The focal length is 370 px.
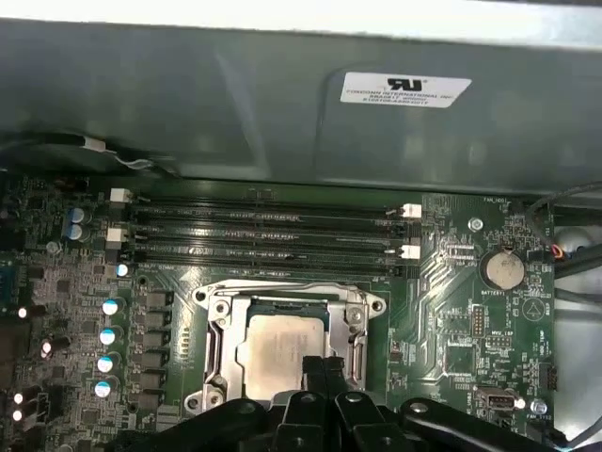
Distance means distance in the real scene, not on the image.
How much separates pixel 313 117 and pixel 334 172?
0.225 feet

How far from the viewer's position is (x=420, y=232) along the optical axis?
0.192 m

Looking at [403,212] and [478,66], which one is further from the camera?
[403,212]

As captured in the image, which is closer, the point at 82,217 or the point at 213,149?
the point at 213,149

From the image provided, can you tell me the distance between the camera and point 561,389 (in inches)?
8.21

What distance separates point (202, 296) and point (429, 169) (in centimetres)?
13.0

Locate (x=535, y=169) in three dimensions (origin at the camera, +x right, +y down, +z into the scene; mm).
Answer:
(101, -26, 158)

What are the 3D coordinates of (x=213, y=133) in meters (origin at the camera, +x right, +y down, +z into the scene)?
(-0.032, -0.037, 0.141)

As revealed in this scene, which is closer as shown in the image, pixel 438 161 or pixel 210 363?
pixel 438 161

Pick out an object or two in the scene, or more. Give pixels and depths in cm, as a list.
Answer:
- cpu cover (287, 303): 19.5 cm

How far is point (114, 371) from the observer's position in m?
0.195

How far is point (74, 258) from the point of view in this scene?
20.0cm

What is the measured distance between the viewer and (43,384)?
0.194 metres

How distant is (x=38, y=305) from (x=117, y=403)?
0.066 meters

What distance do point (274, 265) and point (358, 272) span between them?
4.5 cm

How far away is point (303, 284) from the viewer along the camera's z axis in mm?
196

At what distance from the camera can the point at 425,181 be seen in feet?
0.608

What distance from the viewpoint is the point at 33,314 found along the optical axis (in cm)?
19.1
